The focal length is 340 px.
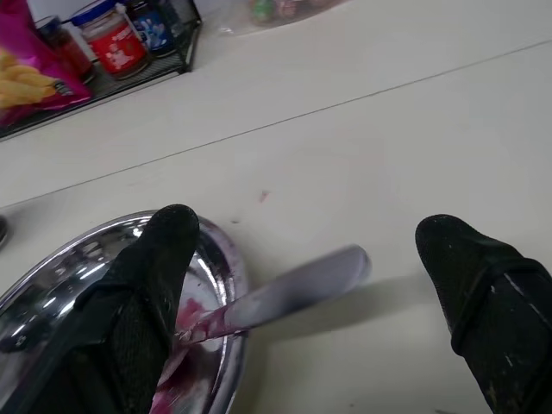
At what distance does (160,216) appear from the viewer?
0.303 feet

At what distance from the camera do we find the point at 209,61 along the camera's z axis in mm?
392

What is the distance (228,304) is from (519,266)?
90mm

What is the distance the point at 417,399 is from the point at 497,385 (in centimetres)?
4.3

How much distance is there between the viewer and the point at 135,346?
63mm

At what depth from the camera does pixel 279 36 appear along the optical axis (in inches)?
14.81

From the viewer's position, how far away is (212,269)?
140 mm

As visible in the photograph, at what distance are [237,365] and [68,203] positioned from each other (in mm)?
227

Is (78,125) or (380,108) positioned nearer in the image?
(380,108)

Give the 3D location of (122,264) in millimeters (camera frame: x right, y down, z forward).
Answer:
(-31, 12, 69)

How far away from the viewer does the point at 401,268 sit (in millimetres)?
133

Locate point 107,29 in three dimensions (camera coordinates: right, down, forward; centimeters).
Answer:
(-20.2, -21.5, 40.2)

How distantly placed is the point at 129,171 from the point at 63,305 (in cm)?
12.8

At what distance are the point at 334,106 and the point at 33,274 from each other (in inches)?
8.34

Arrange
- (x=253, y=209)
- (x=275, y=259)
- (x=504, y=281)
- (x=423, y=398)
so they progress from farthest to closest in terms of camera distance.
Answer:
(x=253, y=209) → (x=275, y=259) → (x=423, y=398) → (x=504, y=281)

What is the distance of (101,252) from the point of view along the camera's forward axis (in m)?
0.18

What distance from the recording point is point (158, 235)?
8.1 cm

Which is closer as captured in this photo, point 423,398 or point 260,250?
point 423,398

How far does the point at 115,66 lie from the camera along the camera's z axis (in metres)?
0.43

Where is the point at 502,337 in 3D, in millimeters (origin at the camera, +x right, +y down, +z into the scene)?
(44, 25, 64)

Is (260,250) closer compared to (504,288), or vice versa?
(504,288)

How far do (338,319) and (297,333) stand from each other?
0.053ft

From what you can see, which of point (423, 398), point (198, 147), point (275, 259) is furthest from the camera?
point (198, 147)
